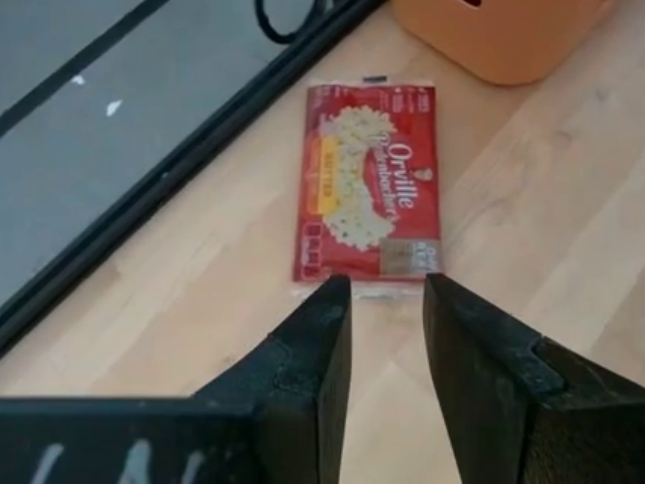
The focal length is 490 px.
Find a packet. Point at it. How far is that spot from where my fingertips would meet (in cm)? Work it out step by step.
Where the fingertips would meet: pixel (390, 302), depth ≈ 11.0 cm
Packet: pixel (369, 232), depth ≈ 34.6 cm
Forward = object depth − fingertip depth = 34.6 − 11.0 = 23.6 cm
Right of the fingertips ≈ 0.7 cm
Down from the fingertips ≈ -0.8 cm
Straight-line distance = √(forward² + right² + down²) = √(23.6² + 0.7² + (-0.8)²) = 23.6 cm
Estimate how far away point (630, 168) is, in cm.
36.3
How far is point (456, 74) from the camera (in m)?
0.406
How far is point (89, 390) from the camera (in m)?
0.332
